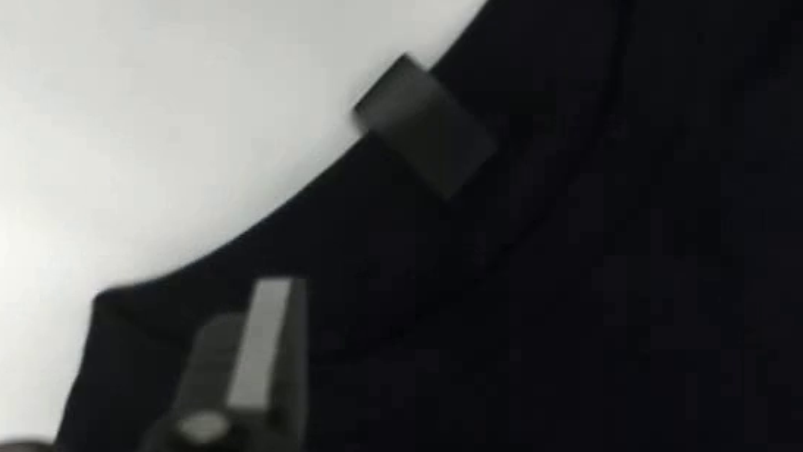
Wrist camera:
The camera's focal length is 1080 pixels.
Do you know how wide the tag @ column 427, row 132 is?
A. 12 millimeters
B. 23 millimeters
B
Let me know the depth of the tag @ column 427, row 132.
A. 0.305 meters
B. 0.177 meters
A
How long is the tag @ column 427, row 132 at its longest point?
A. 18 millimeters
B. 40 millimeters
B
